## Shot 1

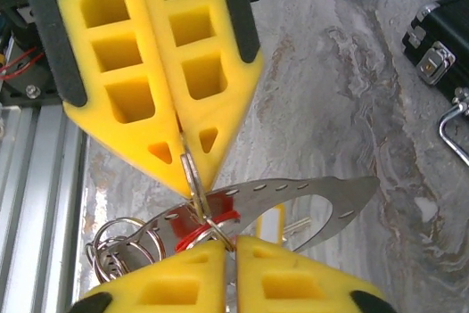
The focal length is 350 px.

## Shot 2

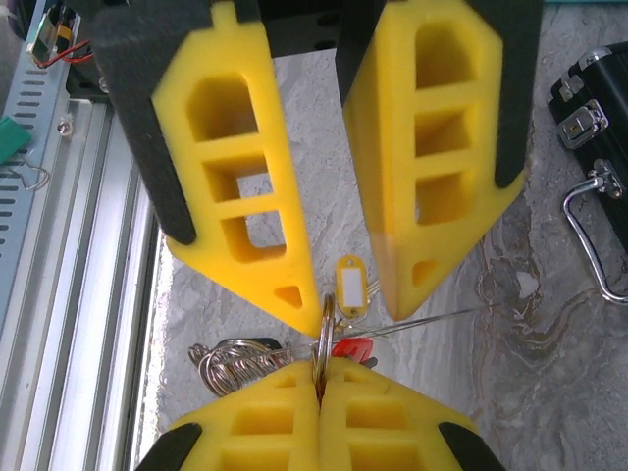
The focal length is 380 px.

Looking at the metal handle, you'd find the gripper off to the left in this shot.
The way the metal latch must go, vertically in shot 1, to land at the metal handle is down.
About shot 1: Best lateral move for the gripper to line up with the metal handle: right.
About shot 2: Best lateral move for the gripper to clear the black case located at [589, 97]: left.
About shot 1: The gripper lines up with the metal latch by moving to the right.
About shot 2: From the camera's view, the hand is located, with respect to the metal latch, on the left.
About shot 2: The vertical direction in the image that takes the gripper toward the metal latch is up.
